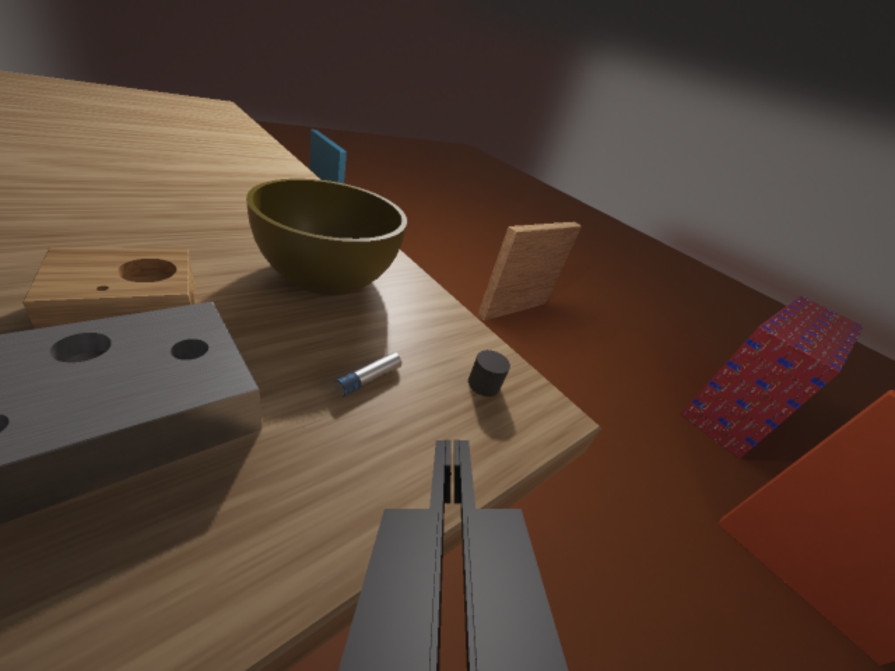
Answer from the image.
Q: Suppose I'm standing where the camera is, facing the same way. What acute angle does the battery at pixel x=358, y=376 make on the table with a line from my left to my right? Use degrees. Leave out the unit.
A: 48
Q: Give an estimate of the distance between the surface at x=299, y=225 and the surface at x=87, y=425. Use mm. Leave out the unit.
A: 220
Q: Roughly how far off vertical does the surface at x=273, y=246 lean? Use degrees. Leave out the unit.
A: 9
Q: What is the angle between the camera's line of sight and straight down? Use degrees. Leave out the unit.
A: 54
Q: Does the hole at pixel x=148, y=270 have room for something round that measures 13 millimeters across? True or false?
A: True
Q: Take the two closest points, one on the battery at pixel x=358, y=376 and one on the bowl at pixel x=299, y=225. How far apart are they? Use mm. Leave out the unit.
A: 63
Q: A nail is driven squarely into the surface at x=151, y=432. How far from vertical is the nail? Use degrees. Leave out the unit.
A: 90
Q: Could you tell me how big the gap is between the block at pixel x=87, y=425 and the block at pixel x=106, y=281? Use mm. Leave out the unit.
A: 10
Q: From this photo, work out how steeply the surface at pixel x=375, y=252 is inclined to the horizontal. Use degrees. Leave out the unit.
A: 86
